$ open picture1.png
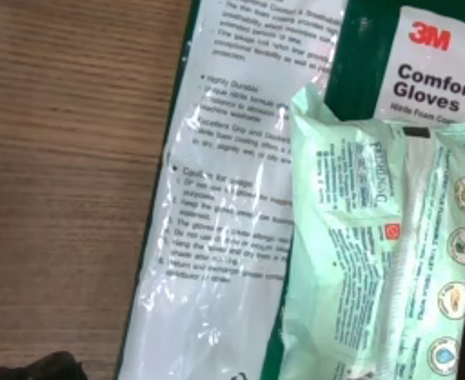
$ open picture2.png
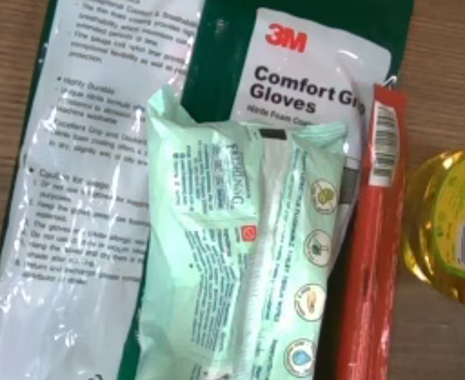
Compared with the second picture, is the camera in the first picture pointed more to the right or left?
left

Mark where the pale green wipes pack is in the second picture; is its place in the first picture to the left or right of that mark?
right

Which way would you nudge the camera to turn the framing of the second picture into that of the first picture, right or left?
left

